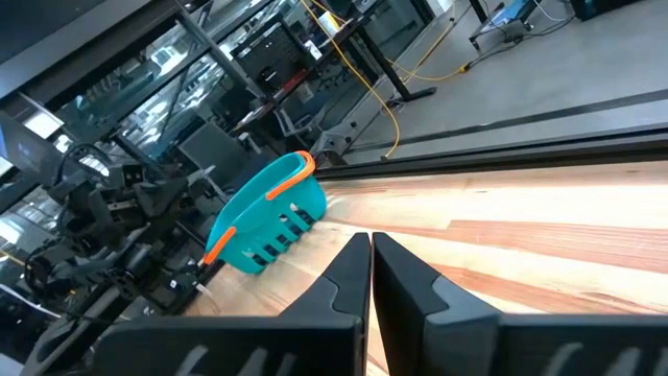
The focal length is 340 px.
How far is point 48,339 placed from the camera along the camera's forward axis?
940mm

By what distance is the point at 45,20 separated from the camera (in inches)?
104.90

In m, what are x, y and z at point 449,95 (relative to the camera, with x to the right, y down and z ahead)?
(0.933, -0.787, 2.852)

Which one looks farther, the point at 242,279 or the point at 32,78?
the point at 32,78

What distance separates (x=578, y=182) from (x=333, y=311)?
30.3cm

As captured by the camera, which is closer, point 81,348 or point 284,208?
point 284,208

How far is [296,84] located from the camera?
2.469m

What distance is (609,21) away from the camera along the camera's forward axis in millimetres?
2095

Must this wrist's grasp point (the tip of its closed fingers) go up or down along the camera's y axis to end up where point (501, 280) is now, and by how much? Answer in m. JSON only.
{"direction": "down", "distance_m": 0.053}

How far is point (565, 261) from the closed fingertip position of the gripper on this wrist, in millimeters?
203

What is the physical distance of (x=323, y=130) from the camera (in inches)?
151.12

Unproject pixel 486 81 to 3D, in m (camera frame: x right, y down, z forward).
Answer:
(1.133, -0.817, 2.578)

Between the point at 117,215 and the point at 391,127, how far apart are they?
280.4cm

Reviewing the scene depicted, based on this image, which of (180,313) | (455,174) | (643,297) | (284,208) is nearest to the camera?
(643,297)

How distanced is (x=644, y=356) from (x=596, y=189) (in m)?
0.288

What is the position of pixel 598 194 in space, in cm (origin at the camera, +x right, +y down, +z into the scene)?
(20.3, 0.5, 26.2)

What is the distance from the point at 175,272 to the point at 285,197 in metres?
0.348

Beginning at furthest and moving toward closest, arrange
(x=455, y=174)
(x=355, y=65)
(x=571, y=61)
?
(x=355, y=65)
(x=571, y=61)
(x=455, y=174)

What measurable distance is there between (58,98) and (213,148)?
1290 mm

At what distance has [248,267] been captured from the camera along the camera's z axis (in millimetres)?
560

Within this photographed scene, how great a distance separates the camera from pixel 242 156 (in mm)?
3327

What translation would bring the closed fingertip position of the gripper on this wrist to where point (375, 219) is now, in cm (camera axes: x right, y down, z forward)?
(3.8, 2.3, 34.2)

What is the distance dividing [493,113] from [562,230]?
2.146m

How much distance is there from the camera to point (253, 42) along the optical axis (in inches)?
88.21

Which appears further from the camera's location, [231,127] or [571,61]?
[231,127]

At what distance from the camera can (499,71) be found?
2.551 meters

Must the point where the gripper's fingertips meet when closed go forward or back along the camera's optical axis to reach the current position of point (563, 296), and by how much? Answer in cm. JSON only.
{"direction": "forward", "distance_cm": 11.5}
